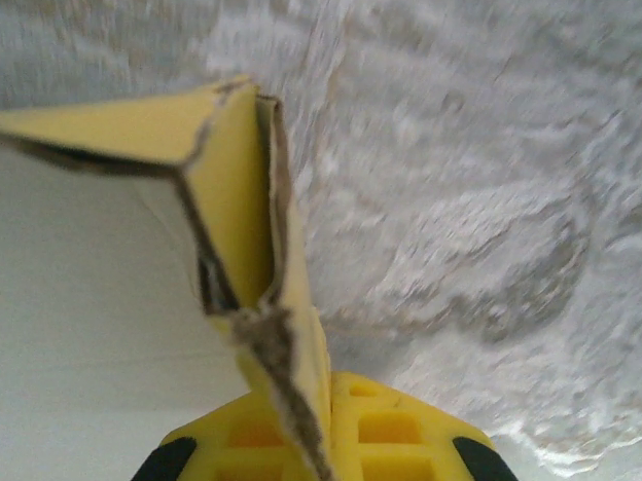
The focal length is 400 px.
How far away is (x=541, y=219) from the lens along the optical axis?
0.864 feet

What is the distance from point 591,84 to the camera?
270 millimetres

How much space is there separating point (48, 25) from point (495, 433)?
33.3cm

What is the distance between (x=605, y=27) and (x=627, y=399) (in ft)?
0.880

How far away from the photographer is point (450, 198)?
24.0cm

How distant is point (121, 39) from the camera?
0.181 metres

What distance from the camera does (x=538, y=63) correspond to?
25.5 centimetres

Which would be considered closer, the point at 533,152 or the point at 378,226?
the point at 378,226

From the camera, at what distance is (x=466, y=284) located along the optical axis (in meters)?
0.248

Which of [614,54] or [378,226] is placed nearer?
[378,226]

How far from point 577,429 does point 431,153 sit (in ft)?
0.746

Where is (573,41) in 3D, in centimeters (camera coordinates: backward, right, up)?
(-26.3, 16.6, 13.1)

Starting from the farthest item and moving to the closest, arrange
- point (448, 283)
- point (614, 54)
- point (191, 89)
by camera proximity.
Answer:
point (614, 54) → point (448, 283) → point (191, 89)

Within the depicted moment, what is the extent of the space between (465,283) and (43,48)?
0.247m

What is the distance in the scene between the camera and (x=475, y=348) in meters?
0.253

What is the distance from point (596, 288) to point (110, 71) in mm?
327

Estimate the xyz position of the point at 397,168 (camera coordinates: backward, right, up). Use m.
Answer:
(-0.228, 0.043, 0.041)

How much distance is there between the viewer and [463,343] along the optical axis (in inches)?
9.83

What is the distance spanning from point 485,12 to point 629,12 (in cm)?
12.1

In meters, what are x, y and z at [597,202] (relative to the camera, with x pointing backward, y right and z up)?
(-0.278, 0.193, 0.026)

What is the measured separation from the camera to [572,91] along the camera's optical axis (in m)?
0.265

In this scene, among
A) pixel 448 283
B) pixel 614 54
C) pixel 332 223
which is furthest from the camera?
pixel 614 54

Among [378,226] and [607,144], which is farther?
[607,144]
